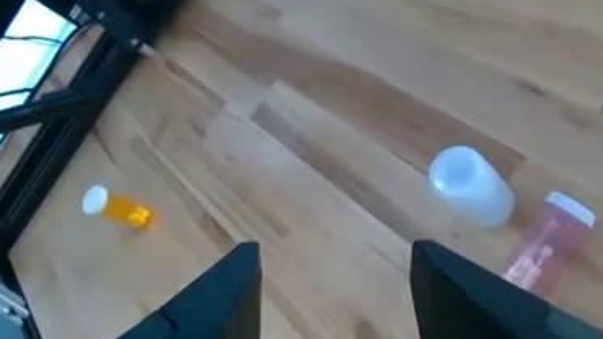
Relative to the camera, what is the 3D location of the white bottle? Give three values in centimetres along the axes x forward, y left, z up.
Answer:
(28.1, -9.4, -0.7)
